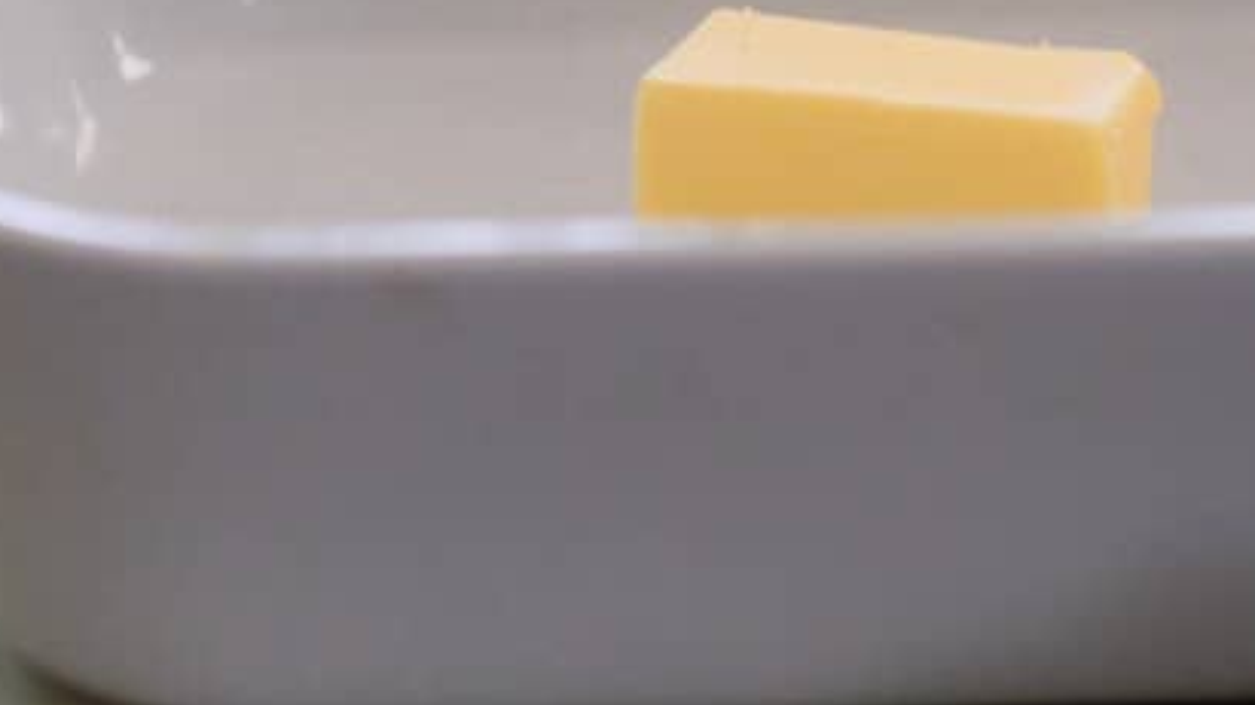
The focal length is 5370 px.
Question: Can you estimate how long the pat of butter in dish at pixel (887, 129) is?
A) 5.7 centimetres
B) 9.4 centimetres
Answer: A)

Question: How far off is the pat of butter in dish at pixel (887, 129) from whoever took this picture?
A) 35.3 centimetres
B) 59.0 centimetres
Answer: B)

